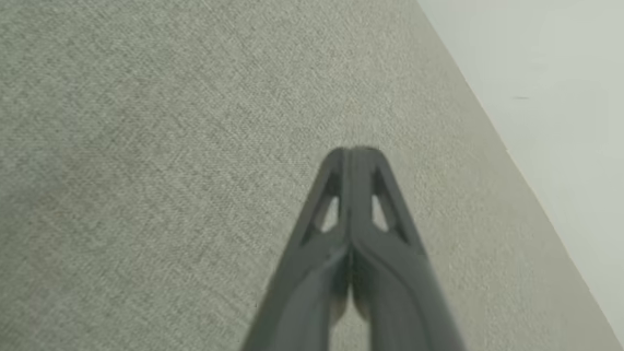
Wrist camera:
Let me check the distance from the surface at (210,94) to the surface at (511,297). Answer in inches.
10.1 inches.
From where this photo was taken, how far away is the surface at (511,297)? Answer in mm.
346 millimetres.
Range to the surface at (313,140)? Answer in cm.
21.6 centimetres.
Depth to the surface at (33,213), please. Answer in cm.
13.5 centimetres.
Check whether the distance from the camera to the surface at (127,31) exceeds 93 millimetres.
Yes.
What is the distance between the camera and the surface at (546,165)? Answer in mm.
729 millimetres.
